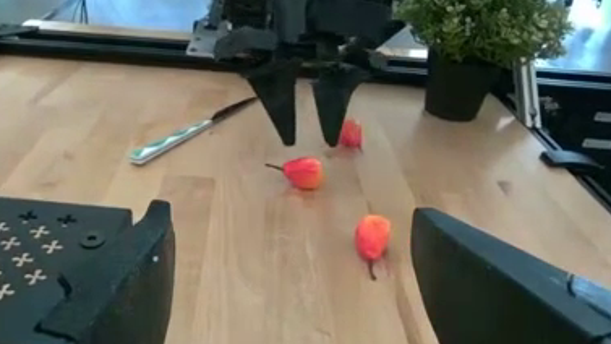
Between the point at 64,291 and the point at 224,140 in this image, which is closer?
the point at 64,291

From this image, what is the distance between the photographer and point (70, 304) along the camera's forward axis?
0.213 feet

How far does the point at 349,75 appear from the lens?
515 millimetres

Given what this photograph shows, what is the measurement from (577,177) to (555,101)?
0.24 m

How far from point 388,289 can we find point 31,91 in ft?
1.58

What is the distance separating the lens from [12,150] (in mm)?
489

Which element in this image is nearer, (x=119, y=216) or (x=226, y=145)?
(x=119, y=216)

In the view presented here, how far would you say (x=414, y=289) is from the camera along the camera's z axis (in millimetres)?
399

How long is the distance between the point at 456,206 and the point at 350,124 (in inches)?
5.63

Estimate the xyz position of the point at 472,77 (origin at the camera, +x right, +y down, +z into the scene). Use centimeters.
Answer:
(19.4, -11.2, 63.7)

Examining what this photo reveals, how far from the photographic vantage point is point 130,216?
0.700 feet

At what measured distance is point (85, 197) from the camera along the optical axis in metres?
0.44

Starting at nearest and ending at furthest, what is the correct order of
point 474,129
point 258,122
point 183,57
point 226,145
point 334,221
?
point 334,221 < point 226,145 < point 258,122 < point 474,129 < point 183,57

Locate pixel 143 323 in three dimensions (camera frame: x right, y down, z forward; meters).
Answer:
(-0.026, 0.024, 0.082)

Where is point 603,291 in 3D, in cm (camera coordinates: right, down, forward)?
(3.9, 1.6, 7.6)

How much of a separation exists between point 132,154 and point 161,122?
0.09m

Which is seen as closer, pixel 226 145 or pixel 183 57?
pixel 226 145

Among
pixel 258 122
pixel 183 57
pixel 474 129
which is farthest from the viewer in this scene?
pixel 183 57

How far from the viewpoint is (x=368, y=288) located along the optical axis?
39.3 centimetres

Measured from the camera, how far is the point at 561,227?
498 mm

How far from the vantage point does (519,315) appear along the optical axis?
0.08m

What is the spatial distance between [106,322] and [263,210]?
0.40m

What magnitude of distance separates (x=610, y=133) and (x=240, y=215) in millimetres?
626
